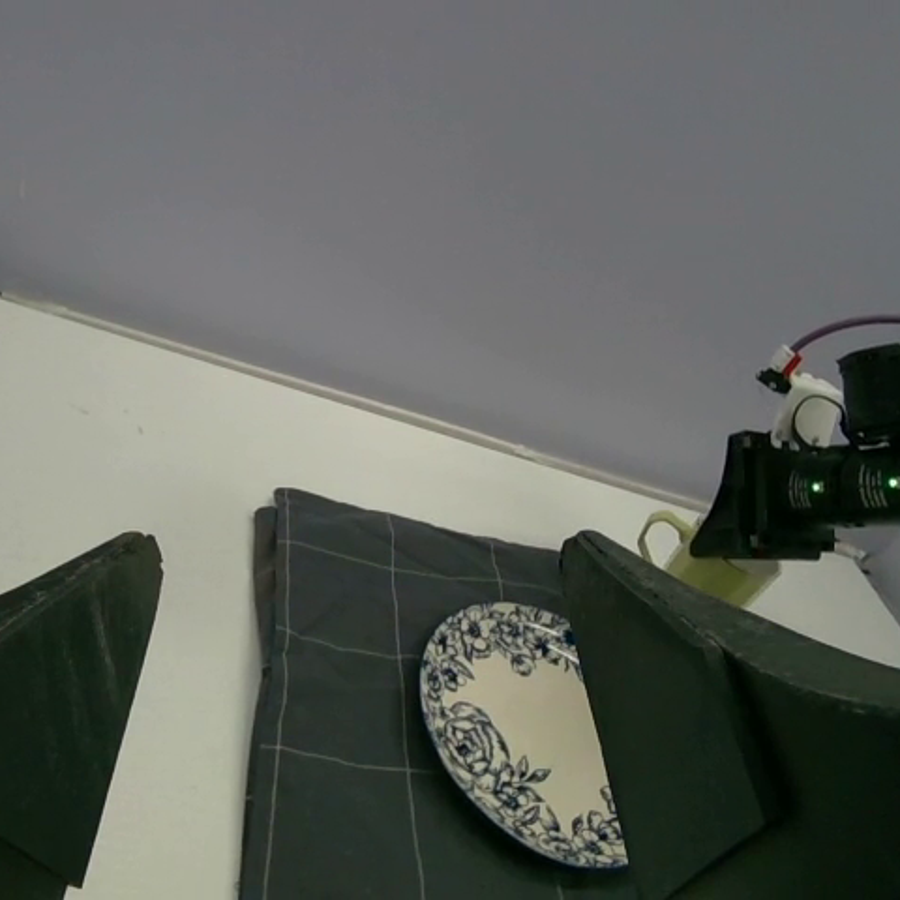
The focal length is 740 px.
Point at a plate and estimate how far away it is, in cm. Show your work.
Position in the image: (507, 713)
Edge pixels: (479, 606), (543, 855)
Size in the image = √((543 - 479)² + (855 - 606)²) = 257 px
True size ≈ 19.4 cm
Distance = focal length × true size / size in the image = 740 × 19.4 / 257 = 55.9 cm
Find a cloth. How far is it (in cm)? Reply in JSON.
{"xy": [357, 814], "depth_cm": 45.3}
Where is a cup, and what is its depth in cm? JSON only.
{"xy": [735, 582], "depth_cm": 63.7}
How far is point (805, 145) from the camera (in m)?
0.67
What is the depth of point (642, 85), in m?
0.64
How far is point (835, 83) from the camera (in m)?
0.64
